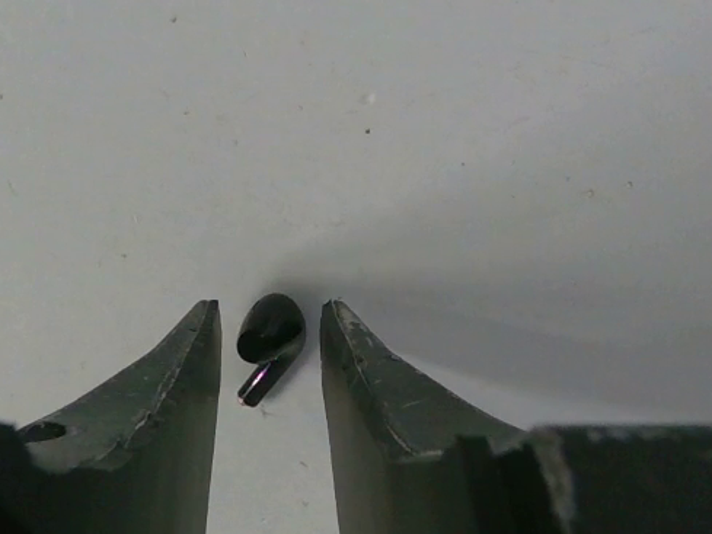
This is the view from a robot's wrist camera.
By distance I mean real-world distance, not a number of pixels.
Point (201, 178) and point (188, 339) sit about 5.3 cm from each other.
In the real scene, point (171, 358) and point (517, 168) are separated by 9.0 cm, point to point.
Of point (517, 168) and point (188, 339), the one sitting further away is point (517, 168).
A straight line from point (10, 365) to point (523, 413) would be 13.6 cm long.
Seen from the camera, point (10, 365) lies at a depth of 16.3 cm.
